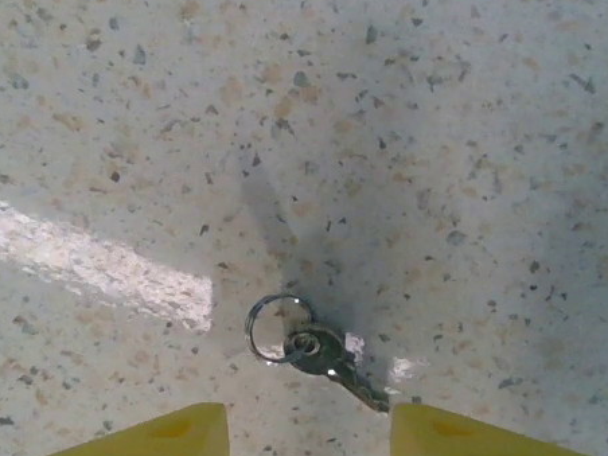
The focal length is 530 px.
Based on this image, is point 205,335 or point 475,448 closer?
point 475,448

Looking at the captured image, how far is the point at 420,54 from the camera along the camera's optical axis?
10.2cm

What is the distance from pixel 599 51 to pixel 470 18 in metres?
0.03

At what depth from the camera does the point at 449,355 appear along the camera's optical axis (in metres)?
0.12

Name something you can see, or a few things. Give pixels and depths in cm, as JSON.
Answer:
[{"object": "key", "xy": [326, 353], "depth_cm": 11.7}, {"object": "table", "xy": [501, 66], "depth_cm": 10.1}]

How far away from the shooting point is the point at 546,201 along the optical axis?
107mm

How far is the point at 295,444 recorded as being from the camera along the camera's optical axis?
0.414 ft

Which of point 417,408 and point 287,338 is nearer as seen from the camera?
point 417,408

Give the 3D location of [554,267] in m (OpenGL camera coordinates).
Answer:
(0.053, -0.008, -0.111)

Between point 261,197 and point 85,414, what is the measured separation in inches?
2.81

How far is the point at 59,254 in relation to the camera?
4.64 inches

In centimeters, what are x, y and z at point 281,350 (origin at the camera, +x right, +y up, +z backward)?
(-0.5, -2.8, -12.0)

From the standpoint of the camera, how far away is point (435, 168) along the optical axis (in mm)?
107

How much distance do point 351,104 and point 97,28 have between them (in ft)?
0.17

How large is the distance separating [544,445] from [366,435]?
2.30 inches

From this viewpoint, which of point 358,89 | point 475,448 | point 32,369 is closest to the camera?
point 475,448

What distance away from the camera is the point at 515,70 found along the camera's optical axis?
10.1 cm

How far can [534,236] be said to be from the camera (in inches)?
4.30
